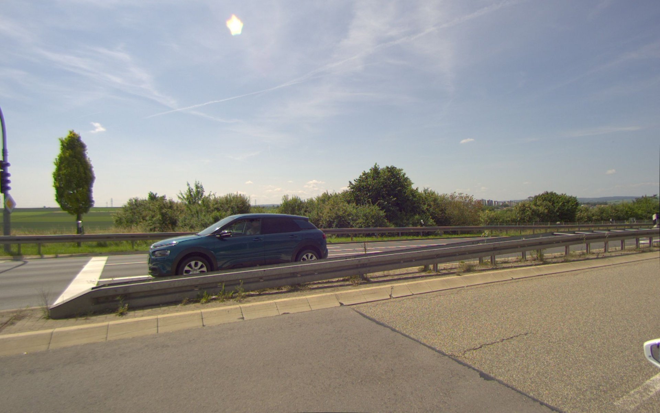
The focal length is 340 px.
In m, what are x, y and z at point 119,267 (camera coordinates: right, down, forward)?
(-5.98, 1.58, 9.48)

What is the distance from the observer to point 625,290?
6.39 m

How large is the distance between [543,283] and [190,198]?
26.6m

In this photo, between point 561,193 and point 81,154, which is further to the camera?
point 561,193

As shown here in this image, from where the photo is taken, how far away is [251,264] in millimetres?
5740

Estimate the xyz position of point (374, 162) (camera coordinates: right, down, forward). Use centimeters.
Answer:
(341, -363, 2753)

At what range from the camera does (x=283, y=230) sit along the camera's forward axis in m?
8.02

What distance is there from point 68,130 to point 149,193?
1290 centimetres

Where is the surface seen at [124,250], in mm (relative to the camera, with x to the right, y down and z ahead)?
(-9141, 1736, 14882)

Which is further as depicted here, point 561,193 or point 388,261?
point 561,193

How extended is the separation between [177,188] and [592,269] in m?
26.7

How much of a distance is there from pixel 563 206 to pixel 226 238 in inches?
2353

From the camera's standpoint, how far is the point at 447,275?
267 inches

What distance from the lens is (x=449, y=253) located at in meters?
7.65

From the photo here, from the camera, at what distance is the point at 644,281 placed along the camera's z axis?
24.0 feet

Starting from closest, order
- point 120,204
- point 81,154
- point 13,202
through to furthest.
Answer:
point 13,202 < point 81,154 < point 120,204

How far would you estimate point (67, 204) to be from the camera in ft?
60.6

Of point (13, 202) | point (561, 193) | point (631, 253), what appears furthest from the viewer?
point (561, 193)

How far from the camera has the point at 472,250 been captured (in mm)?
8044

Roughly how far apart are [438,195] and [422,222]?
5.17 meters

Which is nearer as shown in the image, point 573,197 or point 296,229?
point 296,229

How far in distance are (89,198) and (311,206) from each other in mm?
15156

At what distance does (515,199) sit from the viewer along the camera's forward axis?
175 feet
